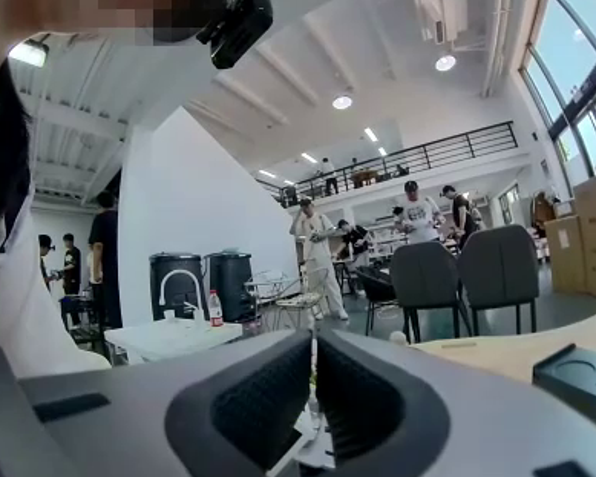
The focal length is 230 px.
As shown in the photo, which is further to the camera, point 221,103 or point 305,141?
point 305,141

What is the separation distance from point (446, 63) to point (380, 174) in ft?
11.995

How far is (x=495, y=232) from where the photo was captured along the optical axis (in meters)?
0.953

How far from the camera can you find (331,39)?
4217 mm

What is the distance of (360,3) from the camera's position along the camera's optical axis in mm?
3254

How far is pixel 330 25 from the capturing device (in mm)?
3847

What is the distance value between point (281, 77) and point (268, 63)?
1.891 ft

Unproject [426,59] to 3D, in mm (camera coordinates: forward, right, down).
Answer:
(4454, 3328, -4621)

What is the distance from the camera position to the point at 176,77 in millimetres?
1664

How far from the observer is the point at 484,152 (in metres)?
4.932

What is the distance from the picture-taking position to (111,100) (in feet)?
6.028

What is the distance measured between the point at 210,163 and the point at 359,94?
5317 mm

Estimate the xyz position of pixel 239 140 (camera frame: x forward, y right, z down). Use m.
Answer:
(7.537, -2.069, -3.394)

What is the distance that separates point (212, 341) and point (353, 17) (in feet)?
19.745

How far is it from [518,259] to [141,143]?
324.8 centimetres

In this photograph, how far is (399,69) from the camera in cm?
498.9

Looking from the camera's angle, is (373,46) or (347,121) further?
(347,121)

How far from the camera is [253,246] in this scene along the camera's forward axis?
4.245m

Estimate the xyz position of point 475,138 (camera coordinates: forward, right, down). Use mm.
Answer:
(4941, 4848, -2642)

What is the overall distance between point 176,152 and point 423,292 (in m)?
3.427

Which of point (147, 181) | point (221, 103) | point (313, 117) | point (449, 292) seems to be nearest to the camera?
point (449, 292)

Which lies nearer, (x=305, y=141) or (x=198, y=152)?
(x=198, y=152)

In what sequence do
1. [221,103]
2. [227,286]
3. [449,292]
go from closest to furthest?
[449,292] → [227,286] → [221,103]
